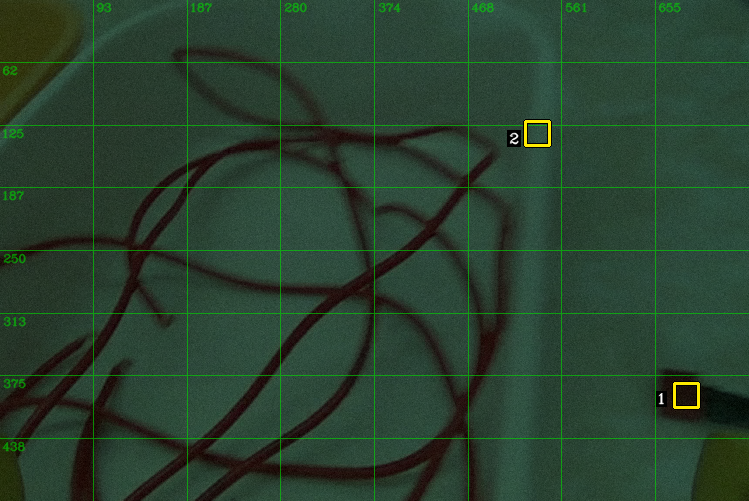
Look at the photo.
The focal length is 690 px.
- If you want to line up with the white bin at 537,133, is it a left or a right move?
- Right
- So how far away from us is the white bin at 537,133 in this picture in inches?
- Approximately 7.1 in
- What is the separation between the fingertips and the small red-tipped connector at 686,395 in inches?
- Approximately 5.1 in
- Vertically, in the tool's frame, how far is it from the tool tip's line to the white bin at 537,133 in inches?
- Up 0.5 in
